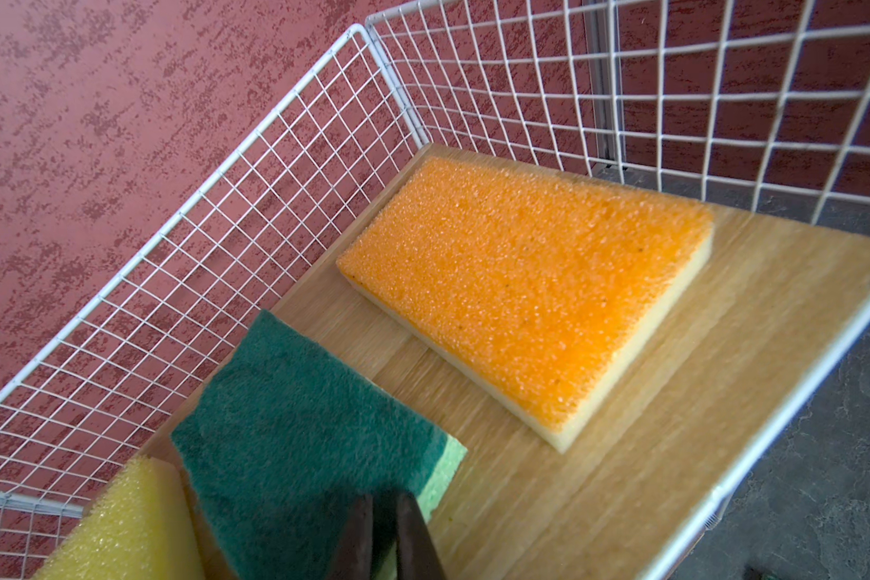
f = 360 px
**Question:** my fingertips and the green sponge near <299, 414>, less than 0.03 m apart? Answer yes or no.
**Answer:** no

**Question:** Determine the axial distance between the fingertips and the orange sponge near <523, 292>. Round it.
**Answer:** 4 cm

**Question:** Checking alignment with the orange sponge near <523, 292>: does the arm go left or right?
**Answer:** right

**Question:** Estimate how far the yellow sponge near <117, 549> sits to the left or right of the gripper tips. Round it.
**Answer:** 10 cm left

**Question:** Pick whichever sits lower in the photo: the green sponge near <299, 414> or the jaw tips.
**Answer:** the jaw tips

